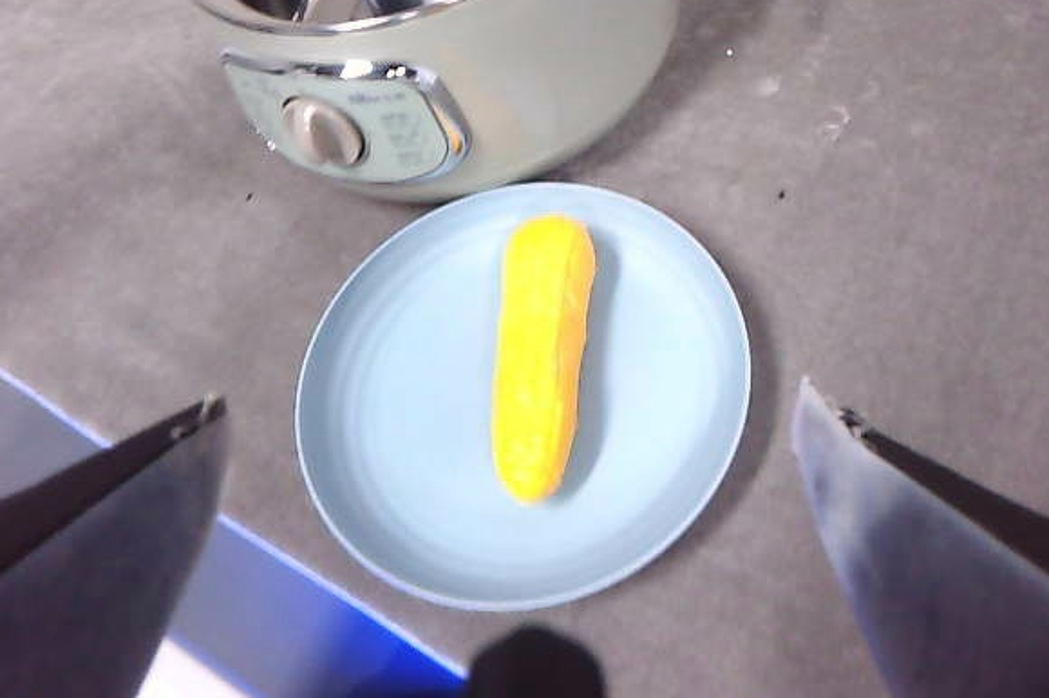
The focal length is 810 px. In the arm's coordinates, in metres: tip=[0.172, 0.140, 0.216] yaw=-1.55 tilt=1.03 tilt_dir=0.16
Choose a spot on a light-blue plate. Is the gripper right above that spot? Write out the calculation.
Light-blue plate: pixel (407, 490)
Where the gripper would land: (634, 674)
Gap right in the image ≈ -0.093 m
Gap up in the image ≈ 0.074 m
Image right, in the arm's axes = (cos(yaw), sin(yaw)) = (cos(-1.55), sin(-1.55)) = (0.021, -1.000)
Image up, in the arm's axes = (-sin(yaw), cos(yaw)) = (1.000, 0.021)
Move = gap right × image right + gap up × image up = -0.093 × (0.021, -1.000) + 0.074 × (1.000, 0.021) = (0.072, 0.095) m
New position = tip + move = (0.172, 0.140) + (0.072, 0.095) = (0.244, 0.235) m
Length of the move = √(0.072² + 0.095²) = 0.119 m
Lined up (within 0.02 m)? 0.119 ≥ 0.02, so no
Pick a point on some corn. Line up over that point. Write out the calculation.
Corn: pixel (548, 264)
Where the gripper would land: (634, 674)
Gap right in the image ≈ -0.023 m
Gap up in the image ≈ 0.158 m
Image right, in the arm's axes = (cos(yaw), sin(yaw)) = (cos(-1.55), sin(-1.55)) = (0.021, -1.000)
Image up, in the arm's axes = (-sin(yaw), cos(yaw)) = (1.000, 0.021)
Move = gap right × image right + gap up × image up = -0.023 × (0.021, -1.000) + 0.158 × (1.000, 0.021) = (0.158, 0.026) m
New position = tip + move = (0.172, 0.140) + (0.158, 0.026) = (0.330, 0.166) m
Length of the move = √(0.158² + 0.026²) = 0.160 m
Lined up already (within 0.02 m)? 0.160 ≥ 0.02, so no
